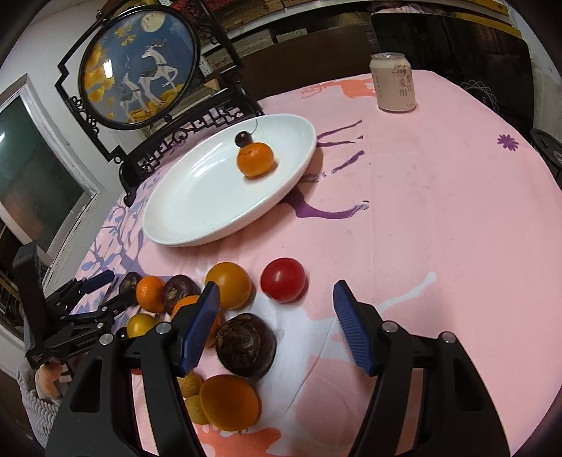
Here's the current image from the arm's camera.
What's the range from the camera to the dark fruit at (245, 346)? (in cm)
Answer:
11.7 cm
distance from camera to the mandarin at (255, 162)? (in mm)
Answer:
234 mm
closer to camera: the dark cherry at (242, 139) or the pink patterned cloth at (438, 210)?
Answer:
The pink patterned cloth
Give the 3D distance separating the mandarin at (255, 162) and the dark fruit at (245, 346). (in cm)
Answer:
18.7 cm
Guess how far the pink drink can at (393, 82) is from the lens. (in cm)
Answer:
21.6 cm
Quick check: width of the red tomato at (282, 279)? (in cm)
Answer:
3.2 cm
